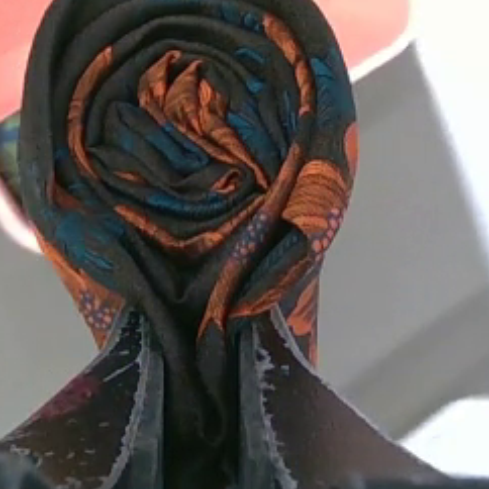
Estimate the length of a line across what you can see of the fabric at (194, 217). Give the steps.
True size: about 5.6 cm
Endpoints: (63, 281), (356, 139)
Size in the image = sqrt((356 - 63)^2 + (281 - 139)^2) = 326 px
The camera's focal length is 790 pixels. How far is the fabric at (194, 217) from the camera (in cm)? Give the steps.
Distance from the camera = focal length * true size / size in the image = 790 * 5.6 / 326 = 13.6 cm
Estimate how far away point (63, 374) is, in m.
0.431
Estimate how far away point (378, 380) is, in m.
0.519
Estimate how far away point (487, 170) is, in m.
0.543
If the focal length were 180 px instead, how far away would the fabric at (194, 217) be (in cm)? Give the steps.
Distance from the camera = focal length * true size / size in the image = 180 * 5.6 / 326 = 3.1 cm
